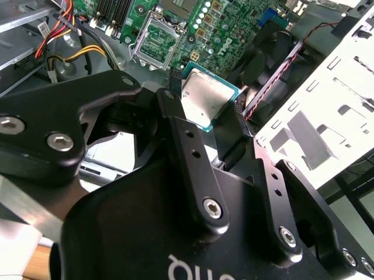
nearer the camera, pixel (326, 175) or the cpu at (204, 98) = The cpu at (204, 98)
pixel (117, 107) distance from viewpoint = 11 cm
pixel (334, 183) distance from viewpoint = 173 cm
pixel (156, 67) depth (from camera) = 31 cm
